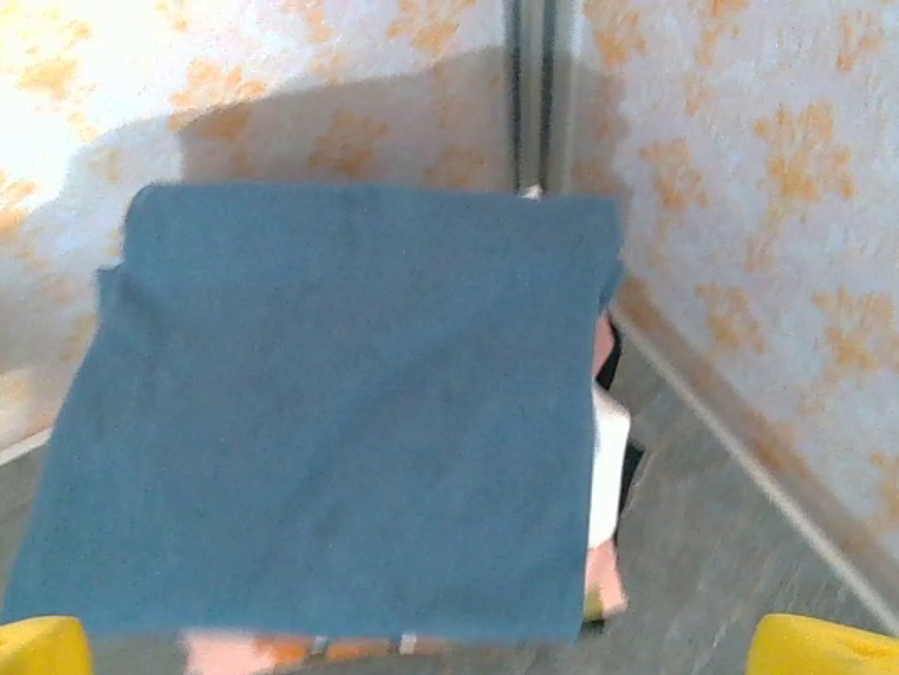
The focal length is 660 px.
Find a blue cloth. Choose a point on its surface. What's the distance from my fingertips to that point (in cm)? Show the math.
Where the fingertips would meet: pixel (419, 647), depth: about 9.3 cm
Blue cloth: pixel (326, 431), depth: about 28.4 cm
Forward = object depth - fingertip depth = 28.4 - 9.3 = 19.1 cm
Right of the fingertips: about -3.9 cm
Down from the fingertips: about -2.2 cm
Distance = sqrt(forward^2 + right^2 + down^2) = sqrt(19.1^2 + (-3.9)^2 + (-2.2)^2) = 19.6 cm
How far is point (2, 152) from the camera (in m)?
0.347
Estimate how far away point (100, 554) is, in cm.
26.9
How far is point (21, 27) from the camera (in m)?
0.310
